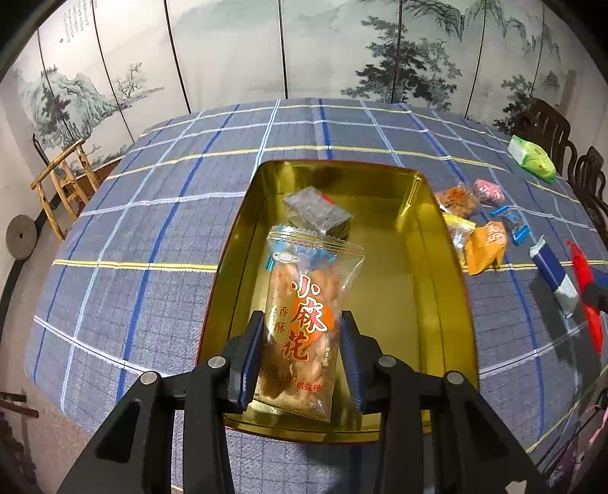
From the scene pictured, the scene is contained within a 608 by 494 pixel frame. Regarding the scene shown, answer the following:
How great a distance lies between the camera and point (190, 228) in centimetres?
24.5

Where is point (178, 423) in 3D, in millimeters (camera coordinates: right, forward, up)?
(-100, 133, -133)

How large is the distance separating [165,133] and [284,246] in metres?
0.55

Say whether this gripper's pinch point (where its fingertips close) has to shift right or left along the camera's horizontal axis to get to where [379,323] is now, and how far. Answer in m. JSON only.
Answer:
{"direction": "right", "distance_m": 0.063}

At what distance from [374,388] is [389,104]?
0.64 metres

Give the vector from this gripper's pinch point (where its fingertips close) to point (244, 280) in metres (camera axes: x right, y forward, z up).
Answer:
(-0.050, 0.067, 0.015)

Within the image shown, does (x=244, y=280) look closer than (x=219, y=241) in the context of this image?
Yes

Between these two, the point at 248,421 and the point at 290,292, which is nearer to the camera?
the point at 290,292

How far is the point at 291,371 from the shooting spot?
0.320ft

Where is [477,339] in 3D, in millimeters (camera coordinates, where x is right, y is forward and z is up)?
(159, 159, -74)

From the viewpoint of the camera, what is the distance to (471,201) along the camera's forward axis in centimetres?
23.8

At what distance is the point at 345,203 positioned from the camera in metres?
0.25

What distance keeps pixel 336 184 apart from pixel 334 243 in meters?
0.15

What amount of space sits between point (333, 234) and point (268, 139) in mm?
250

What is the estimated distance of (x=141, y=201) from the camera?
0.29 m

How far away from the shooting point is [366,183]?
240 millimetres

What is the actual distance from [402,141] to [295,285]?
1.226 feet

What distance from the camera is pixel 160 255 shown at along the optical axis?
0.740 ft

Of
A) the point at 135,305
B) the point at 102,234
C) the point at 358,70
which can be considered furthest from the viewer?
the point at 358,70

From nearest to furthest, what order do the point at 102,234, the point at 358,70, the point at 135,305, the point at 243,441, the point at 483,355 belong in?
the point at 243,441, the point at 483,355, the point at 135,305, the point at 102,234, the point at 358,70

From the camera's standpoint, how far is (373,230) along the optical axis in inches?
9.15

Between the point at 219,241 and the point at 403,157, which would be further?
the point at 403,157

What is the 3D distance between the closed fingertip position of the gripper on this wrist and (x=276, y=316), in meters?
0.03

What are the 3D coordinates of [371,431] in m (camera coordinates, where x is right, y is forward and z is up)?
(0.050, 0.128, -0.124)

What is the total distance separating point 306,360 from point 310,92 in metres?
1.12

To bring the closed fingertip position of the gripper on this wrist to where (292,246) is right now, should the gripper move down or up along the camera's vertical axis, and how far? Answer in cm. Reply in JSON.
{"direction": "up", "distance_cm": 4.1}

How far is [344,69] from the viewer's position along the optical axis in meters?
0.76
